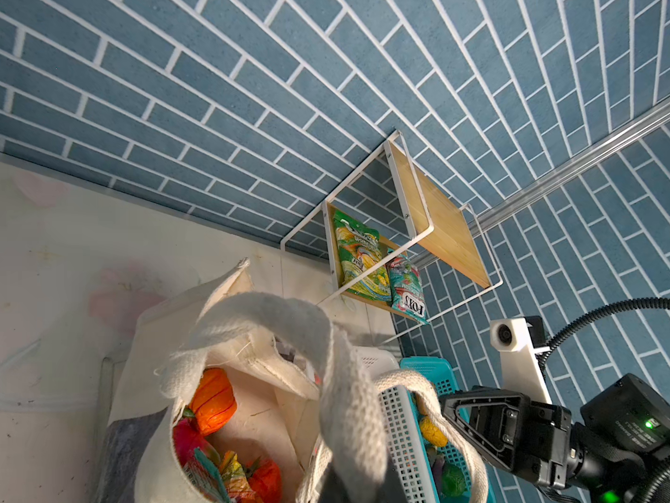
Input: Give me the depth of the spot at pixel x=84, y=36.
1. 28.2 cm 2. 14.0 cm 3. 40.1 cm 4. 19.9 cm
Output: 3
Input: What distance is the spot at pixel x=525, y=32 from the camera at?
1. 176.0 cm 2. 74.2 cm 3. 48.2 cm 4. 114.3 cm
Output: 3
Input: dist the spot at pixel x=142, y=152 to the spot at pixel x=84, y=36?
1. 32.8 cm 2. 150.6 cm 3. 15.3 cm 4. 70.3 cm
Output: 3
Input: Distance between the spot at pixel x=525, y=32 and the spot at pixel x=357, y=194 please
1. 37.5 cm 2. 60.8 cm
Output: 1
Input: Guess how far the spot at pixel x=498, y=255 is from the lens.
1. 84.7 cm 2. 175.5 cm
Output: 1
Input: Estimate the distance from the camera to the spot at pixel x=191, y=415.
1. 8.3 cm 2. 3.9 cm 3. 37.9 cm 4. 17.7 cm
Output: 3
